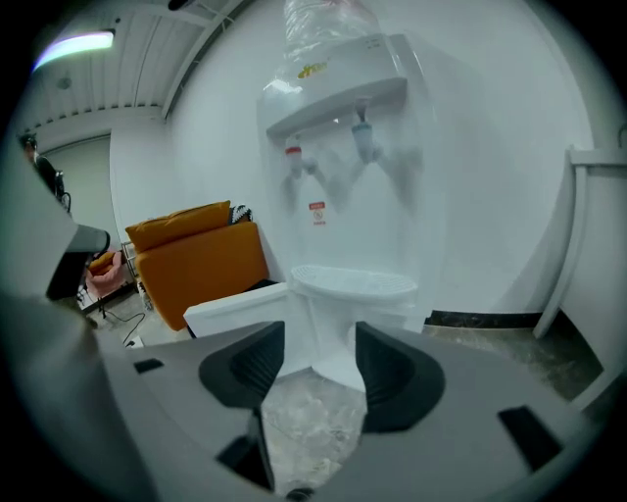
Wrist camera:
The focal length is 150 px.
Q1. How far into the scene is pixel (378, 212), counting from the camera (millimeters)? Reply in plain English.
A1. Looking through the camera, pixel (378, 212) is about 213 millimeters away.

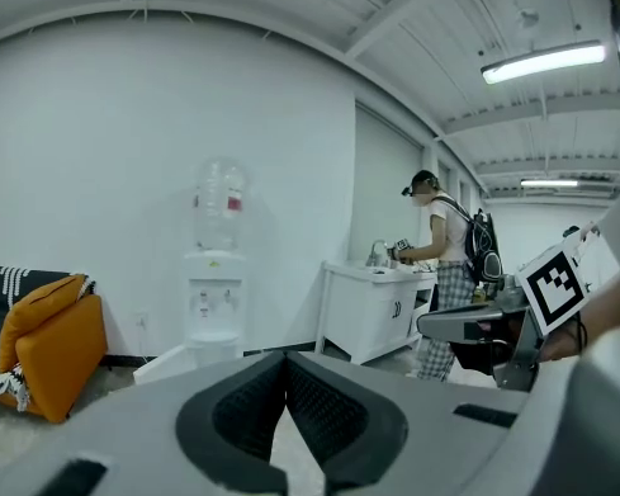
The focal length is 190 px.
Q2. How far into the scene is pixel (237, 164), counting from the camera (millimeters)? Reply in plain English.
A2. Looking through the camera, pixel (237, 164) is about 895 millimeters away.

